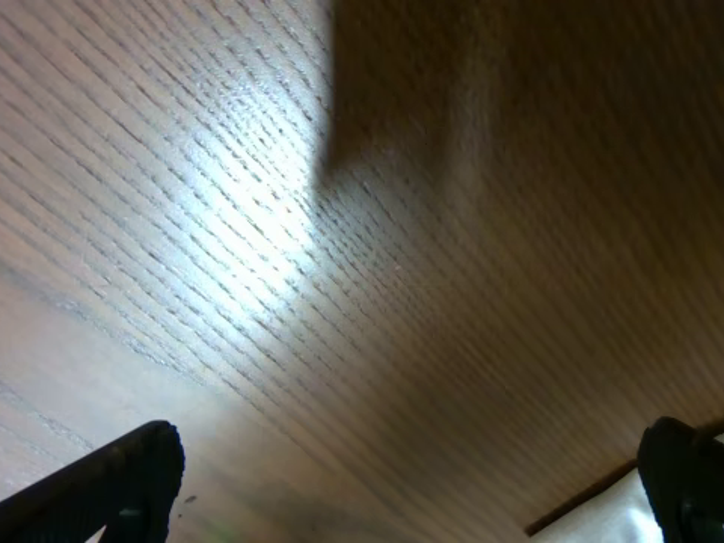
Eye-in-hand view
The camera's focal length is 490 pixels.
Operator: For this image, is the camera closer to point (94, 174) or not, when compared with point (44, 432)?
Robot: yes
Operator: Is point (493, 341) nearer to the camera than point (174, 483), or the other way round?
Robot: point (174, 483)
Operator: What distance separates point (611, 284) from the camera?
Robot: 128 millimeters
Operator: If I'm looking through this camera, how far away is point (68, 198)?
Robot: 139 millimeters
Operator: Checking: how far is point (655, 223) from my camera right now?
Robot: 117 millimeters
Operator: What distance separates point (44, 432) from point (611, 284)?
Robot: 212 millimeters
